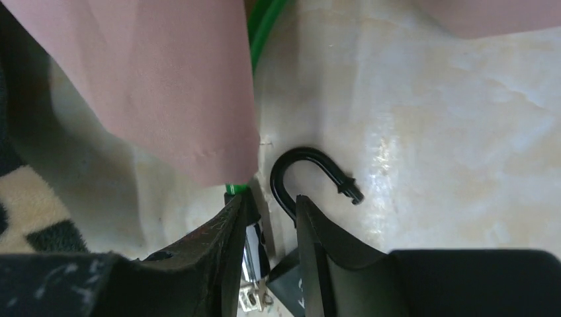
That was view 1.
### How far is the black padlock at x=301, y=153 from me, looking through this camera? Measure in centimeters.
Estimated at 17.3 cm.

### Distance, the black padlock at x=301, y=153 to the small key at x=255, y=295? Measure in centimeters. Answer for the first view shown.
They're about 10.4 cm apart.

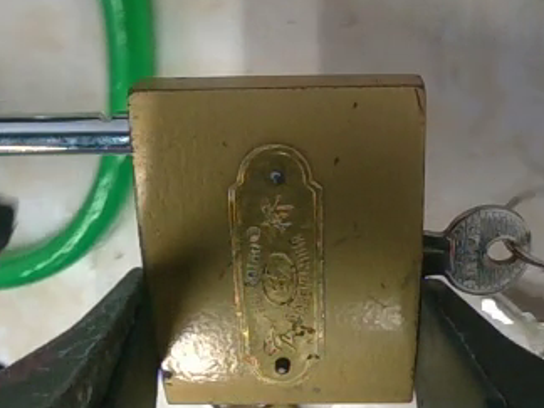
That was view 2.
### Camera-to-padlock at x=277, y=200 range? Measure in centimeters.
That's 12.5 cm.

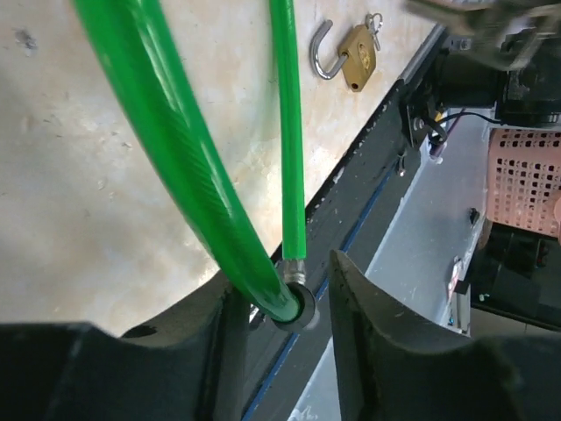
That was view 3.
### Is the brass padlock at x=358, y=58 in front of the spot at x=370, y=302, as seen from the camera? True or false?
false

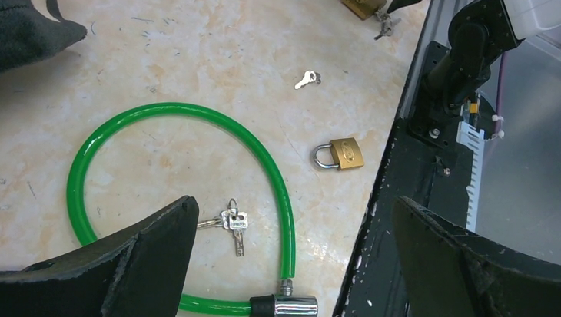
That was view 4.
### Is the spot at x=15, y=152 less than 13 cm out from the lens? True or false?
false

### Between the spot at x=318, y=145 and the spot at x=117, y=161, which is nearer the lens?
Pretty sure it's the spot at x=117, y=161.

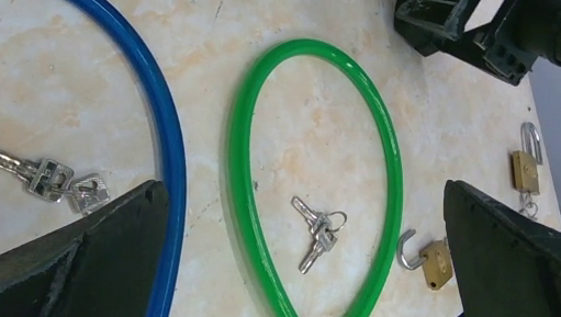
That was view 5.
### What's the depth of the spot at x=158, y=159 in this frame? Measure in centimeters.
About 27.3 cm from the camera.

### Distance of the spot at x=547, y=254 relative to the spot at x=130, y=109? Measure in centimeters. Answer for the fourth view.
Around 51.4 cm, point to point.

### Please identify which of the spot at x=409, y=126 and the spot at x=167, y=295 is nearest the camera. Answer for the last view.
The spot at x=167, y=295, it seems.

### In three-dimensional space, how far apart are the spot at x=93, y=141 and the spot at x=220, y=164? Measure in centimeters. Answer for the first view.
Just about 13.3 cm.

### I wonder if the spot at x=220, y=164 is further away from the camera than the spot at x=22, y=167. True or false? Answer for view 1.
false

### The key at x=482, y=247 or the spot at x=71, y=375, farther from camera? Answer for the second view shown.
The key at x=482, y=247 is farther.

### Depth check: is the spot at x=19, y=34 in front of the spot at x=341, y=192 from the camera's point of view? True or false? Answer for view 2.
false

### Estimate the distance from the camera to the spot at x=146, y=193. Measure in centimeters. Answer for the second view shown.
Maybe 12.7 cm.

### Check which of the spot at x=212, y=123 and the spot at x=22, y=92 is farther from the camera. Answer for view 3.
The spot at x=212, y=123, it's more distant.

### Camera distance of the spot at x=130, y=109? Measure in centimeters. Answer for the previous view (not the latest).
34.4 cm.

